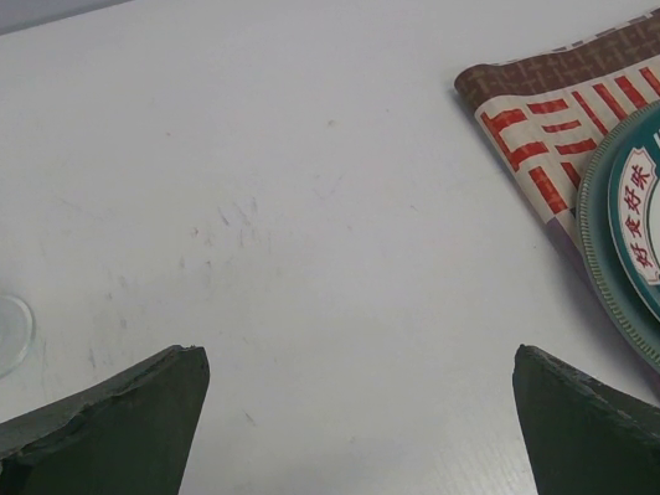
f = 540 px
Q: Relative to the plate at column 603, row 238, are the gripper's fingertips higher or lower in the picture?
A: lower
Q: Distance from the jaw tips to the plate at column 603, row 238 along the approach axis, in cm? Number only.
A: 12.1
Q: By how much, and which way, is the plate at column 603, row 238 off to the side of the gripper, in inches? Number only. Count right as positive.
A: 5.1
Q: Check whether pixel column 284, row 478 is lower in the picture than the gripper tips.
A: yes
